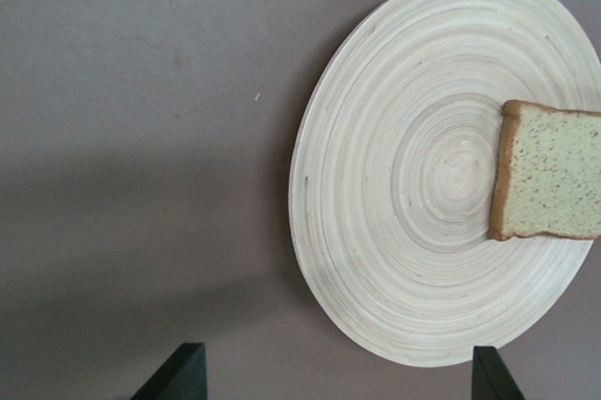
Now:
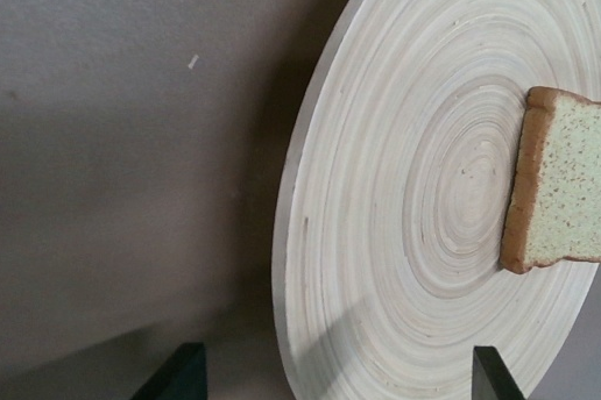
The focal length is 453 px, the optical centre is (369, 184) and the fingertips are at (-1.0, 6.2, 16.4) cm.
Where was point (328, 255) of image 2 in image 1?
[326, 202]
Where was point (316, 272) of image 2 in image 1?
[316, 209]
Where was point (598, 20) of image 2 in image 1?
[564, 46]
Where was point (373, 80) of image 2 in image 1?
[353, 102]
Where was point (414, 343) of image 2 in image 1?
[404, 276]
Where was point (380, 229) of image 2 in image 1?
[371, 194]
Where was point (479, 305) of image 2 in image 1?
[468, 262]
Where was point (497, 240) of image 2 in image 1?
[486, 215]
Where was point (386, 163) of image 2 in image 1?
[372, 152]
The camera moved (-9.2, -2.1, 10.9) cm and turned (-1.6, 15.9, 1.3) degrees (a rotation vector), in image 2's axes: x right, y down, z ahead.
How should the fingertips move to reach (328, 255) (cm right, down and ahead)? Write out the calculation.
In image 1: (326, 202)
Lens distortion: small
With the camera's turn undone = (326, 202) rotated by (1.6, -15.9, -1.3) degrees = (193, 193)
Parallax in x = 193 - 328 = -135 px
Pixels from centre = 193 - 369 = -176 px
Depth = (focal length * move right - pixels from centre * move ahead) / parallax = (453 * (-9.2) - (-176) * 10.9) / (-135) = (-4167.6 - (-1918.4)) / (-135) = -2249.2 / (-135) = 16.7 cm
Right of the camera = (x - centre x) * depth / focal length = (328 - 369) * 16.7 / 453 = -1.5 cm
Down from the camera = (y - centre y) * depth / focal length = (255 - 184) * 16.7 / 453 = 2.6 cm
From the fingertips = (right, down, depth) - fingertips = (-1.5, 2.6, 16.7) - (-1.0, 6.2, 16.4) = (-0.5, -3.6, 0.3) cm
Between the fingers? no
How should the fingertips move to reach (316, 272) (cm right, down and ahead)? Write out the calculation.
In image 1: (316, 209)
Lens distortion: small
With the camera's turn undone = (316, 209) rotated by (1.6, -15.9, -1.3) degrees = (181, 200)
Parallax in x = 181 - 316 = -135 px
Pixels from centre = 181 - 369 = -188 px
Depth = (focal length * move right - pixels from centre * move ahead) / parallax = (453 * (-9.2) - (-188) * 10.9) / (-135) = (-4167.6 - (-2049.2)) / (-135) = -2118.4 / (-135) = 15.7 cm
Right of the camera = (x - centre x) * depth / focal length = (316 - 369) * 15.7 / 453 = -1.8 cm
Down from the camera = (y - centre y) * depth / focal length = (272 - 184) * 15.7 / 453 = 3.0 cm
From the fingertips = (right, down, depth) - fingertips = (-1.8, 3.0, 15.7) - (-1.0, 6.2, 16.4) = (-0.8, -3.2, -0.7) cm
Between the fingers? no
